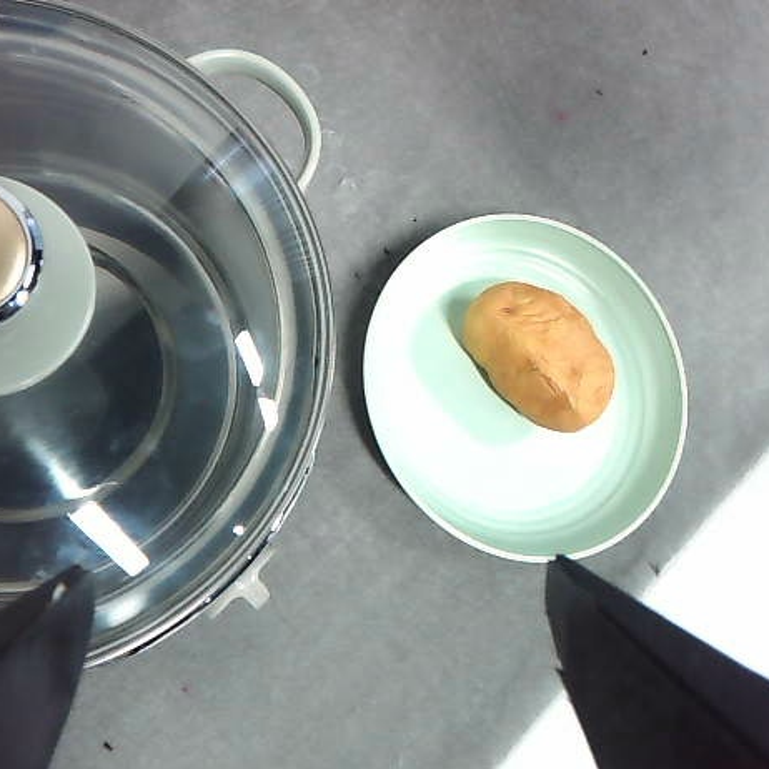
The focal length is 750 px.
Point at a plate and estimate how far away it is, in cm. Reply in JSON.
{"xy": [526, 491], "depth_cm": 44.8}
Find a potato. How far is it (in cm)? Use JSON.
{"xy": [540, 353], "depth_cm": 41.9}
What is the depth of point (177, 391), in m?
0.37
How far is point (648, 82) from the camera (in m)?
0.53
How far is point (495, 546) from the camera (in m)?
0.41
